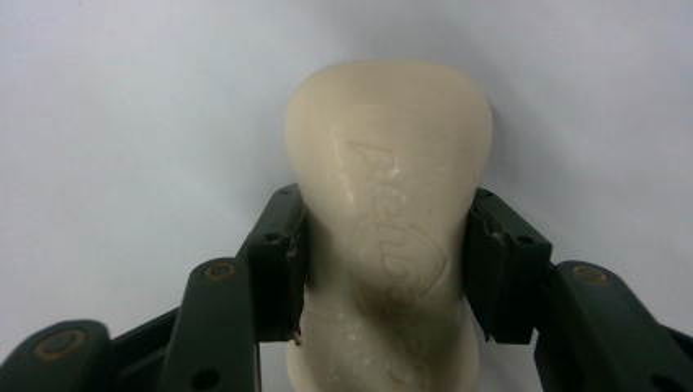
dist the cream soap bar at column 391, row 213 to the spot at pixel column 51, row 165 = 11 centimetres
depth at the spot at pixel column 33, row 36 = 11 centimetres
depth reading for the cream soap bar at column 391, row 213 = 7 centimetres
